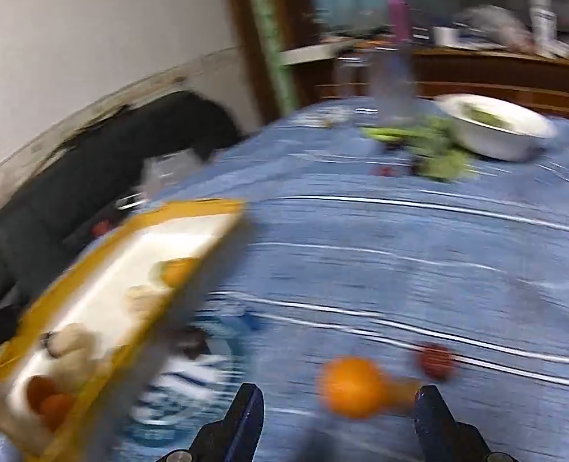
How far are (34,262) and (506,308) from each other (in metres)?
1.14

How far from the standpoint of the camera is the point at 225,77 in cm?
169.1

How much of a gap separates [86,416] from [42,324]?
7.71 inches

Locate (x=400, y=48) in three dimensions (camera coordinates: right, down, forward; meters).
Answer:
(0.156, -0.278, 0.451)

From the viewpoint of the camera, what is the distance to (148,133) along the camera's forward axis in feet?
4.03

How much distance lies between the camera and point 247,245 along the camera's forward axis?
1.136 ft

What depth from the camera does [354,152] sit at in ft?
1.62

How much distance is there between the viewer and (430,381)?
6.84 inches

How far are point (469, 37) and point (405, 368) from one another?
4.080 ft

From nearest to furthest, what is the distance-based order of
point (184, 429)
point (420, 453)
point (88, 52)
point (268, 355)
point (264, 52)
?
1. point (420, 453)
2. point (184, 429)
3. point (268, 355)
4. point (88, 52)
5. point (264, 52)

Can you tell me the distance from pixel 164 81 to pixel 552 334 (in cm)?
165.4

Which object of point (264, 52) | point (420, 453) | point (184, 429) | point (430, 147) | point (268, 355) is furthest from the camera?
point (264, 52)

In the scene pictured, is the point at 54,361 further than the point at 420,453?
Yes

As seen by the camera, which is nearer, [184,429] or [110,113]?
[184,429]

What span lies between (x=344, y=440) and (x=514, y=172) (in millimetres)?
353

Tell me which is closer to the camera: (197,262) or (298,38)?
(197,262)

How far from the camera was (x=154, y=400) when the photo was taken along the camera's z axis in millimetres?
217

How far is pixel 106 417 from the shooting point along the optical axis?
0.19 meters

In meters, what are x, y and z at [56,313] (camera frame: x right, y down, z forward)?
(-0.258, 0.076, 0.325)

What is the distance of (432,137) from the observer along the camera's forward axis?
17.38 inches

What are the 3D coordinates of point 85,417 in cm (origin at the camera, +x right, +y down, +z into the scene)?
(-13.0, 10.6, 17.1)

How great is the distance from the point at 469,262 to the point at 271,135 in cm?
49.4

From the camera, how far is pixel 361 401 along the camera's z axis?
0.15 meters
